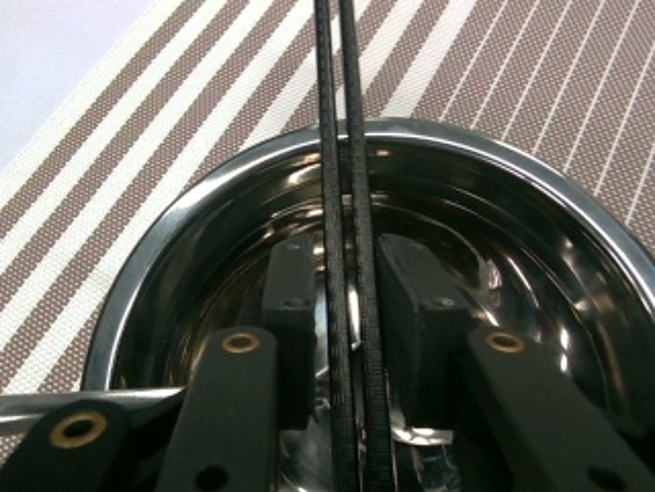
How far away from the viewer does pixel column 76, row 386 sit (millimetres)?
153 mm
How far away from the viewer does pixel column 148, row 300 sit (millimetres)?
113 mm
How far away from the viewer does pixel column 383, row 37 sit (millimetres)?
205 mm
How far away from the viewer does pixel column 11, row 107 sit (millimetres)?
208 mm
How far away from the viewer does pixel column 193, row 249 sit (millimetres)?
120 mm
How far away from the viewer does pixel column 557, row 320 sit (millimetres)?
102 mm
